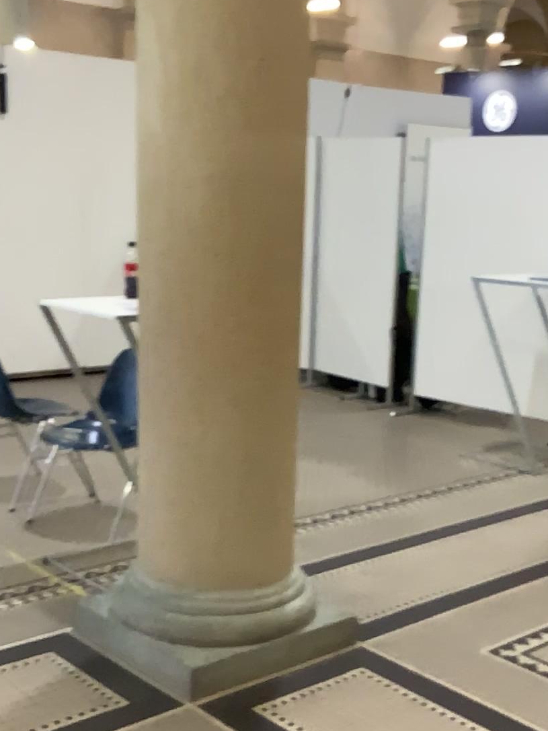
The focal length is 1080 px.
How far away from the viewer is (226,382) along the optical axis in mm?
3405

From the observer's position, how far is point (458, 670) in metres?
3.56

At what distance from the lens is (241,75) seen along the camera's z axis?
3.25m

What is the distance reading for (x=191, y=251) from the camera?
3327 millimetres

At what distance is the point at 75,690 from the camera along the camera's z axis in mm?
3353

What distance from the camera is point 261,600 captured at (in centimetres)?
358

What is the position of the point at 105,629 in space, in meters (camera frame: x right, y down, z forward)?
(-0.56, 0.88, 3.58)

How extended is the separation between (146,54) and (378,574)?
2230 millimetres

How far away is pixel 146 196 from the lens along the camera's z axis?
333 cm

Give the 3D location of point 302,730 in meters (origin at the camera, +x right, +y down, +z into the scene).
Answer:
(0.08, 1.08, 3.14)

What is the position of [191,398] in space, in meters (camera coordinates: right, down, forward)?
(-0.26, 0.10, 3.40)

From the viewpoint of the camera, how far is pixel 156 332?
341 cm

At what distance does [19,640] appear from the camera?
12.2ft
